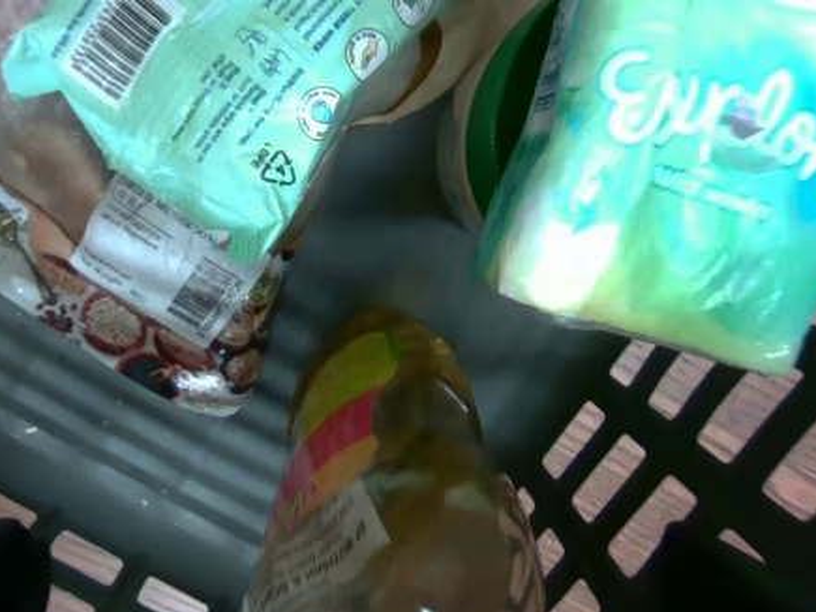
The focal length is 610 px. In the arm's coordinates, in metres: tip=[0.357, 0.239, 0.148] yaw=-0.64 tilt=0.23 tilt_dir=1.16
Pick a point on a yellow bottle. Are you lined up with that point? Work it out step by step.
Yellow bottle: at (396, 582)
Going straight down, the gripper lands at: (320, 555)
Offset right in the picture ~ 0.012 m
Offset up in the picture ~ 0.001 m
Picture right, in the arm's axes = (cos(yaw), sin(yaw)) = (cos(-0.64), sin(-0.64)) = (0.802, -0.597)
Picture up, in the arm's axes = (-sin(yaw), cos(yaw)) = (0.597, 0.802)
Move = offset right * picture right + offset up * picture up = 0.012 * (0.802, -0.597) + 0.001 * (0.597, 0.802) = (0.010, -0.006) m
Goal = tip + move = (0.357, 0.239) + (0.010, -0.006) = (0.367, 0.233) m
Distance to move = sqrt(0.010**2 + (-0.006)**2) = 0.012 m
Lined up (within 0.02 m)? 0.012 < 0.02, so yes
